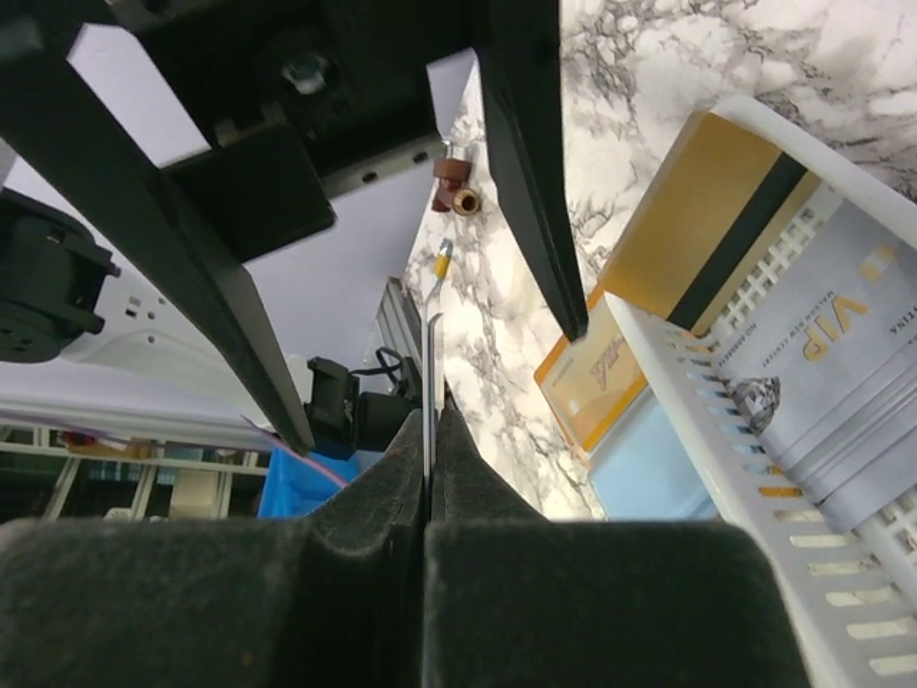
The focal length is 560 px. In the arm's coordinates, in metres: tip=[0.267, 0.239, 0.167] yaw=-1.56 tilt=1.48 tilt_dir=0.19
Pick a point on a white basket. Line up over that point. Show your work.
White basket: at (848, 586)
Where the gripper would land: (798, 479)
Offset right in the image ≈ 0.009 m
Offset up in the image ≈ -0.038 m
Image right, in the arm's axes = (cos(yaw), sin(yaw)) = (cos(-1.56), sin(-1.56)) = (0.011, -1.000)
Image up, in the arm's axes = (-sin(yaw), cos(yaw)) = (1.000, 0.011)
Move = offset right * image right + offset up * image up = 0.009 * (0.011, -1.000) + (-0.038) * (1.000, 0.011) = (-0.038, -0.009) m
Target = tip + move = (0.267, 0.239) + (-0.038, -0.009) = (0.229, 0.230) m
Length of the move = sqrt((-0.038)^2 + (-0.009)^2) = 0.039 m
Lined up before moving (within 0.02 m)? 0.039 >= 0.02, so no
